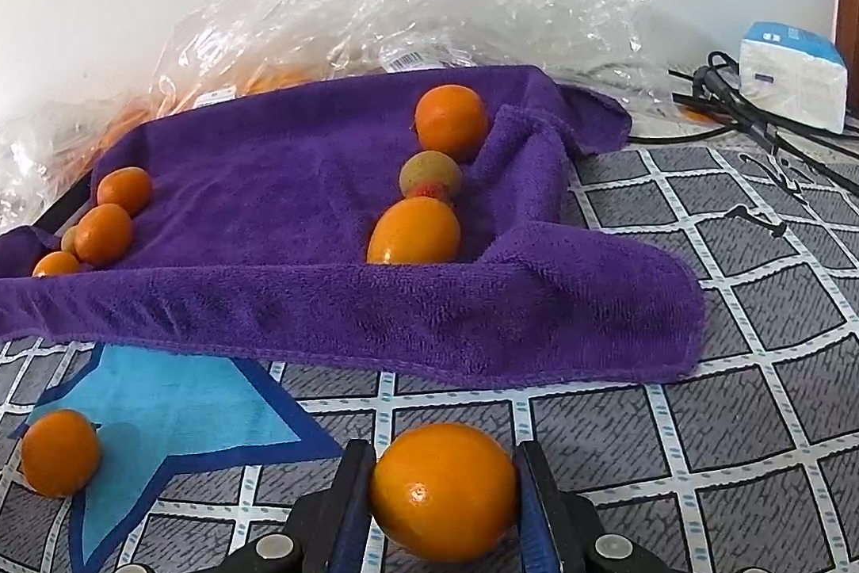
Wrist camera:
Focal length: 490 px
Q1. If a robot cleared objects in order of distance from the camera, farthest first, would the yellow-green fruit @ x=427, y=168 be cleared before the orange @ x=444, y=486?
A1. Yes

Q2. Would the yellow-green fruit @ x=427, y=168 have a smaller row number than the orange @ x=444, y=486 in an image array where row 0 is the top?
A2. Yes

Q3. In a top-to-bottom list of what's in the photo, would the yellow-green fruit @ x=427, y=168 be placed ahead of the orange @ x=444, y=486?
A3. Yes

